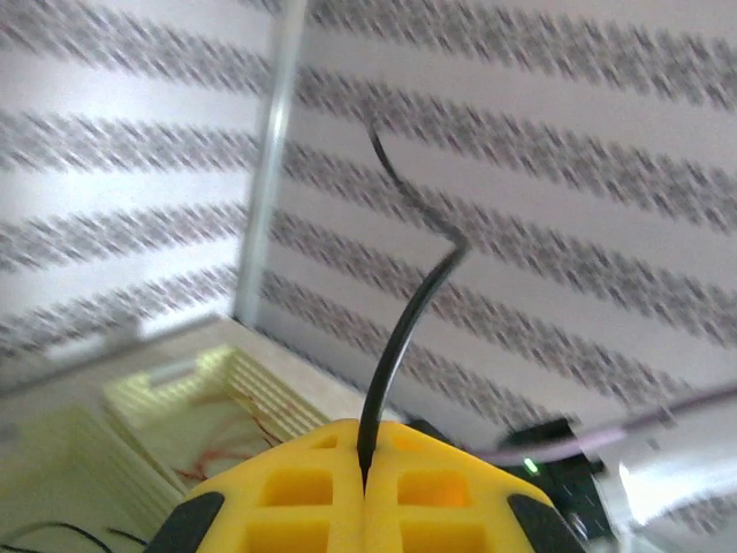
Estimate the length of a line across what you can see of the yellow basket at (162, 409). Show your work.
Real span ≈ 21.4 cm
Edges: (131, 445), (275, 376)
Apparent span = √((275 - 131)² + (445 - 376)²) = 160 px
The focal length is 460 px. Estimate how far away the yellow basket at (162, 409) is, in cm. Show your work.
Distance from the camera = focal length × real span / apparent span = 460 × 21.4 / 160 = 61.5 cm
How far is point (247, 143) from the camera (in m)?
0.83
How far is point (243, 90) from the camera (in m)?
0.78
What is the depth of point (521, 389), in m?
0.73
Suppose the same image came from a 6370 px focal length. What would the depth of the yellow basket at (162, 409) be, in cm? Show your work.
Distance from the camera = focal length × real span / apparent span = 6370 × 21.4 / 160 = 852.0 cm
